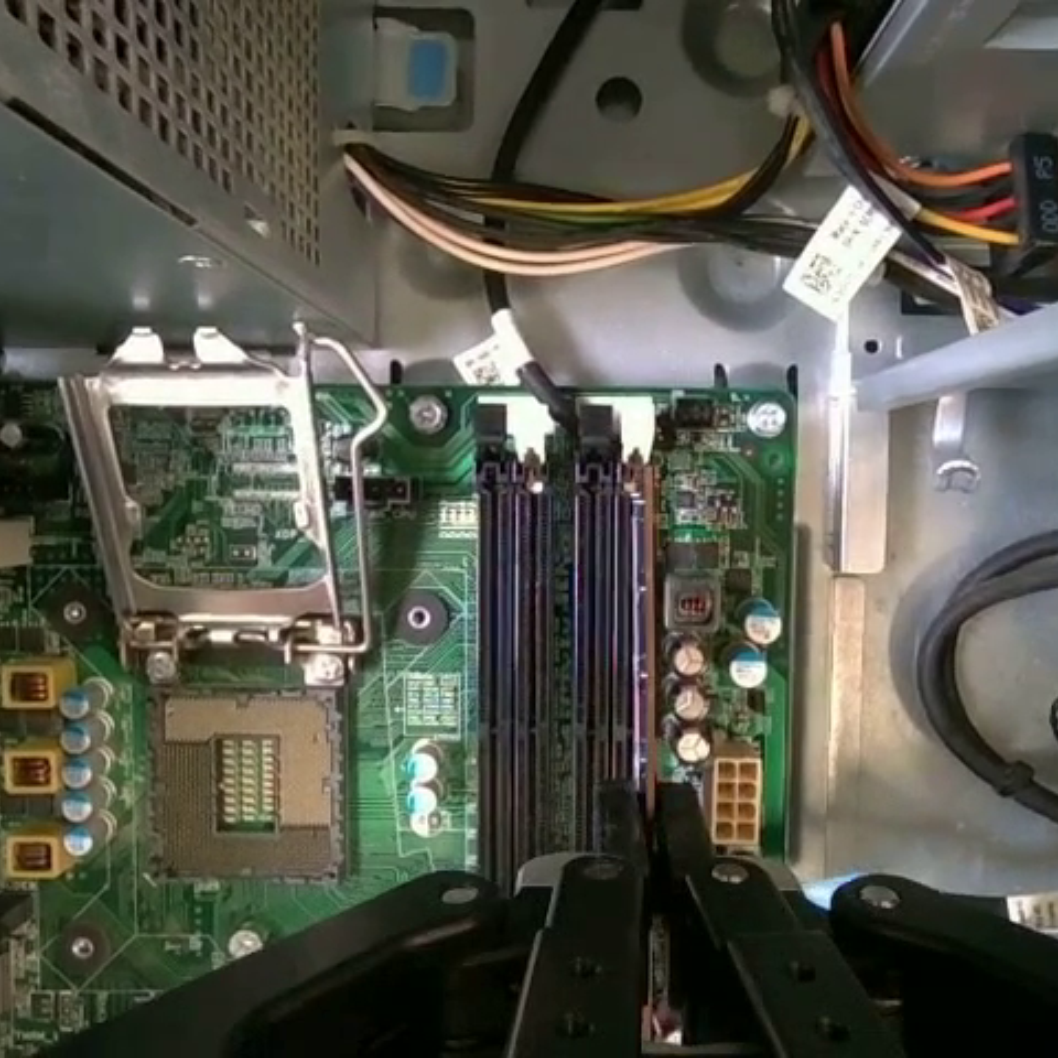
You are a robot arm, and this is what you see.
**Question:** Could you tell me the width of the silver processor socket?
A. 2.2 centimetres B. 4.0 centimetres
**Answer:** B

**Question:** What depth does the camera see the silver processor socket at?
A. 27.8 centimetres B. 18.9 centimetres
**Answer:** B

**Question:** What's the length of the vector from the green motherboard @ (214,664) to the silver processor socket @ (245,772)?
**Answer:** 2.5 centimetres

